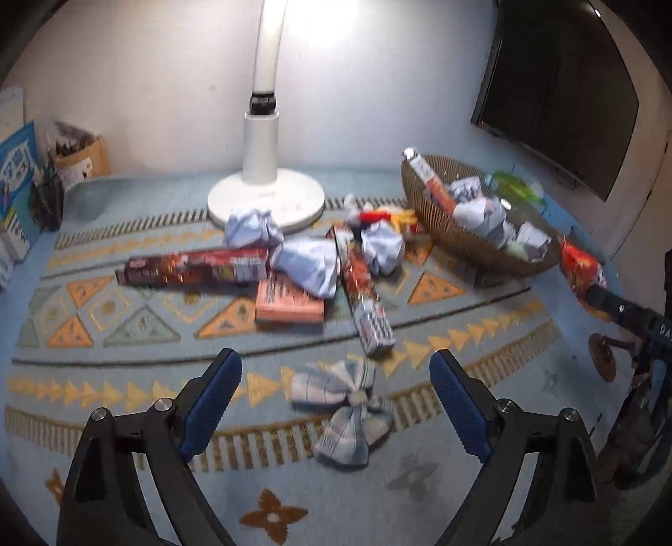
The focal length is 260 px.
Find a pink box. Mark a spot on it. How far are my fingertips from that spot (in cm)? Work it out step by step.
Where the fingertips would meet: at (332, 347), depth ~ 13.1 cm
Pink box: at (290, 302), depth ~ 20.6 cm
Ahead = object depth - fingertip depth = 20.6 - 13.1 = 7.5 cm
Right of the fingertips ~ -3.5 cm
Down from the fingertips ~ -1.7 cm
Total distance = sqrt(ahead**2 + right**2 + down**2) = sqrt(7.5**2 + (-3.5)**2 + (-1.7)**2) = 8.4 cm
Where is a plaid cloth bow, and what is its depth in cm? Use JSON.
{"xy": [347, 411], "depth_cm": 15.7}
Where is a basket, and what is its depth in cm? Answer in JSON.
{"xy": [453, 235], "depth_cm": 24.8}
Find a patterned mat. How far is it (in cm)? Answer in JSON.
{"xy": [125, 368], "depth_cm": 15.4}
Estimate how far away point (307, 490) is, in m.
0.127
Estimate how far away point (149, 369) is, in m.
0.161
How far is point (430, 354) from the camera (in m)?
0.212
